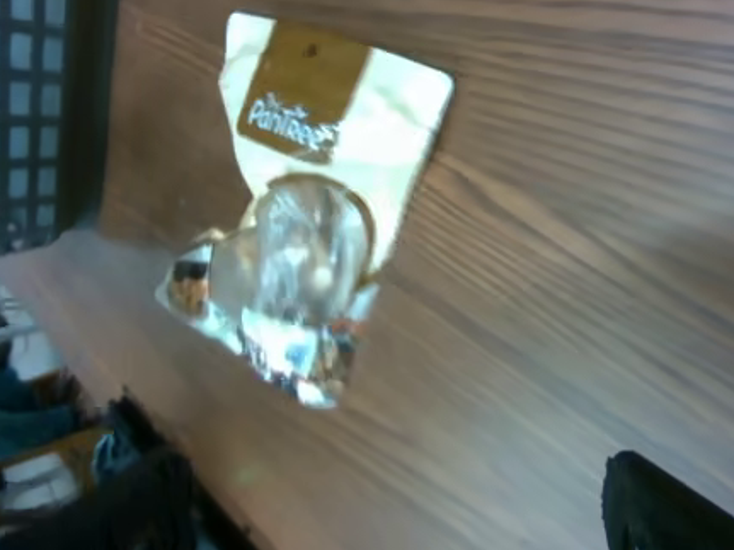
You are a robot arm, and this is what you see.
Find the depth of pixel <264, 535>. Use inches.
Approximately 17.9 inches
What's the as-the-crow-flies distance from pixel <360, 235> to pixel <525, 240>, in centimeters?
Approximately 9.6 centimeters
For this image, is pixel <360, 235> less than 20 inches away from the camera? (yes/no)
Yes
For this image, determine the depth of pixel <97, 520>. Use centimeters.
Approximately 7.1 centimeters
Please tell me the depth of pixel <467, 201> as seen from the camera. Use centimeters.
Approximately 28.0 centimeters
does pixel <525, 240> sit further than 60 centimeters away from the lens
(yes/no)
No
